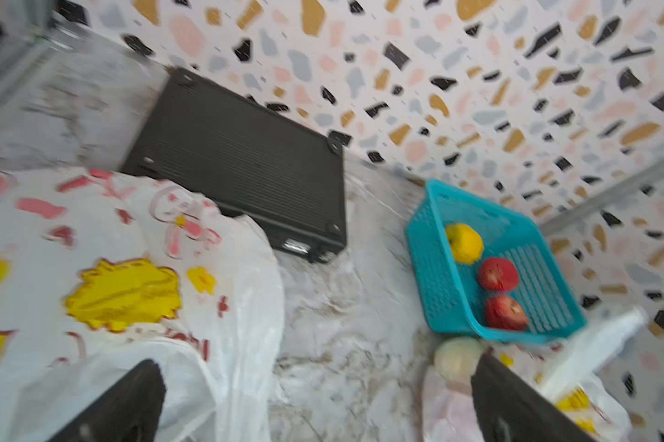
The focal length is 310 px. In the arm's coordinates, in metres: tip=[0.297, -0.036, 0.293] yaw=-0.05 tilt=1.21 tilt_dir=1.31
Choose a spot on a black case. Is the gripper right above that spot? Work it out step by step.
Black case: at (217, 144)
Where the gripper would land: (170, 435)
Error right in the picture: about -0.033 m (as if seen from straight overhead; perspective puts the point's pixel right of the landing spot)
Error up in the picture: about 0.282 m
Picture right, in the arm's axes = (cos(yaw), sin(yaw)) = (cos(-0.05), sin(-0.05)) = (0.999, -0.050)
Picture up, in the arm's axes = (-sin(yaw), cos(yaw)) = (0.050, 0.999)
Move = error right * picture right + error up * picture up = -0.033 * (0.999, -0.050) + 0.282 * (0.050, 0.999) = (-0.019, 0.283) m
Target = tip + move = (0.297, -0.036) + (-0.019, 0.283) = (0.278, 0.247) m
Length of the move = sqrt((-0.019)^2 + 0.283^2) = 0.284 m
Lined up (within 0.02 m)? 0.284 >= 0.02, so no
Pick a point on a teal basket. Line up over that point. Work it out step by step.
Teal basket: at (453, 296)
Where the gripper would land: (170, 435)
Error right in the picture: about 0.335 m
Error up in the picture: about 0.161 m
Picture right, in the arm's axes = (cos(yaw), sin(yaw)) = (cos(-0.05), sin(-0.05)) = (0.999, -0.050)
Picture up, in the arm's axes = (-sin(yaw), cos(yaw)) = (0.050, 0.999)
Move = error right * picture right + error up * picture up = 0.335 * (0.999, -0.050) + 0.161 * (0.050, 0.999) = (0.343, 0.144) m
Target = tip + move = (0.297, -0.036) + (0.343, 0.144) = (0.640, 0.108) m
Length of the move = sqrt(0.343^2 + 0.144^2) = 0.372 m
Lined up before moving (within 0.02 m)? 0.372 >= 0.02, so no
